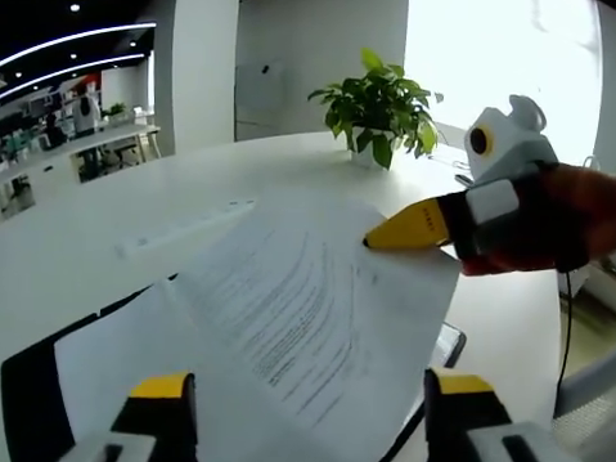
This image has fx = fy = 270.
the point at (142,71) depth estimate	492.6 centimetres
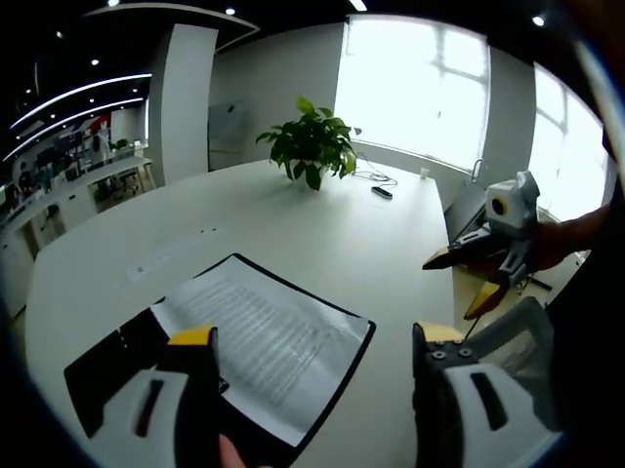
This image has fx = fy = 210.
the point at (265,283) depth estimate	35.3 centimetres
